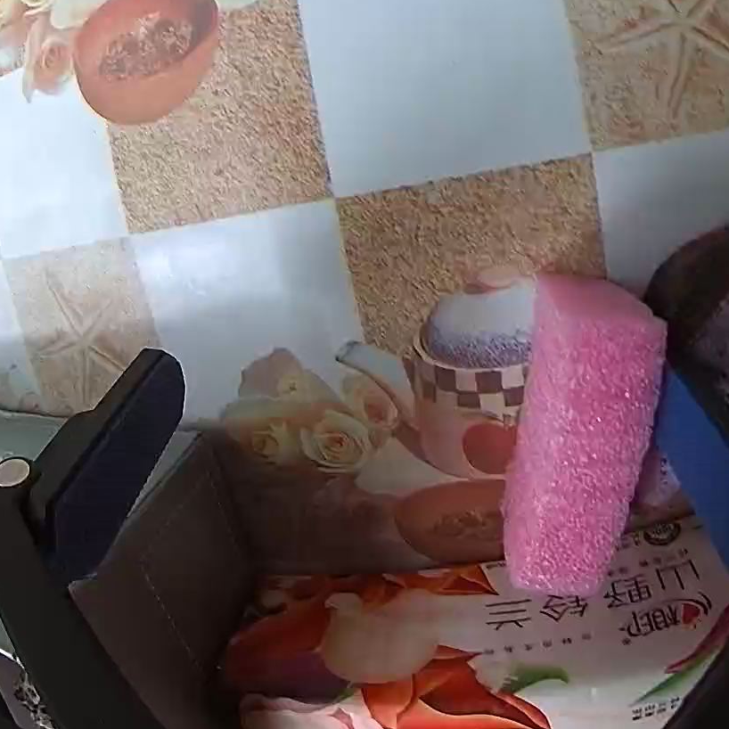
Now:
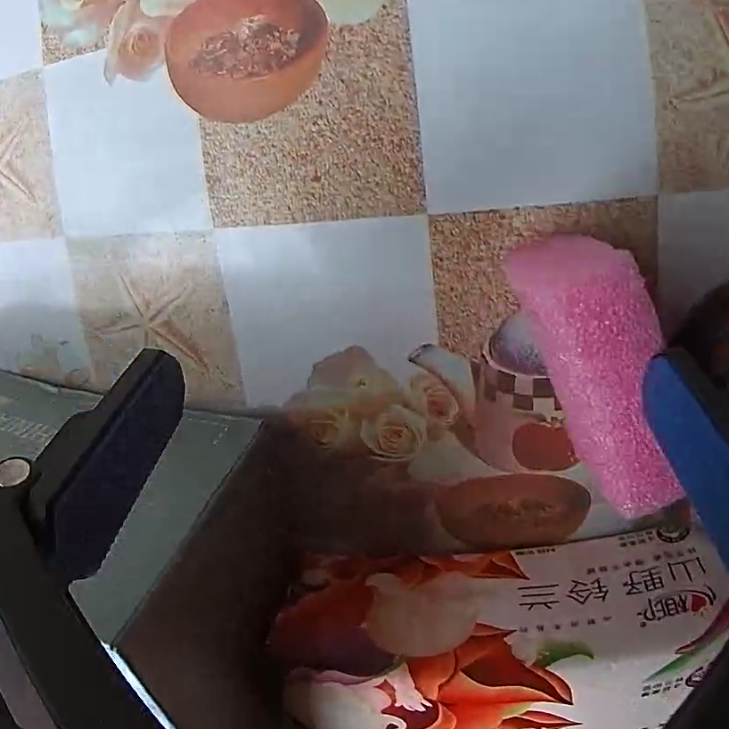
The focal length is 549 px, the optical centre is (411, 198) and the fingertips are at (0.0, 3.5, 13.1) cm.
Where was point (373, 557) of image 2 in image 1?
[334, 576]
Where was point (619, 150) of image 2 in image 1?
[542, 106]
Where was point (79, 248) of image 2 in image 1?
[15, 269]
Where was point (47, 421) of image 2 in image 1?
[7, 446]
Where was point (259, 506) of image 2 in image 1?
[212, 523]
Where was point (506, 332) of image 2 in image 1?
[438, 323]
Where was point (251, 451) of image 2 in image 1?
[189, 466]
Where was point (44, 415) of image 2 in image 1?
[3, 441]
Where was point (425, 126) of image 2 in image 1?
[319, 104]
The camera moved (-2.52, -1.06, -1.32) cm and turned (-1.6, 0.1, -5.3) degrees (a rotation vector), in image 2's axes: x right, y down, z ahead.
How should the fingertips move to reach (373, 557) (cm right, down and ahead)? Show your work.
Same point in image 1: (334, 576)
Lens distortion: too large to triangulate
Estimated depth: about 17.5 cm
Right of the camera: about -1.4 cm
Down from the camera: about 13.6 cm
Offset = (right, down, depth) - fingertips = (-1.4, 13.6, 17.5) - (0.0, 3.5, 13.1) = (-1.4, 10.1, 4.4) cm
Between the fingers? no
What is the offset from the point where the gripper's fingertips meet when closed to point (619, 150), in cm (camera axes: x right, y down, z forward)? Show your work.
Same point in image 1: (542, 106)
Lens distortion: too large to triangulate
Estimated depth: about 15.1 cm
Right of the camera: about 6.0 cm
Down from the camera: about -1.4 cm
Offset = (right, down, depth) - fingertips = (6.0, -1.4, 15.1) - (0.0, 3.5, 13.1) = (6.0, -4.9, 2.0) cm
Between the fingers? no
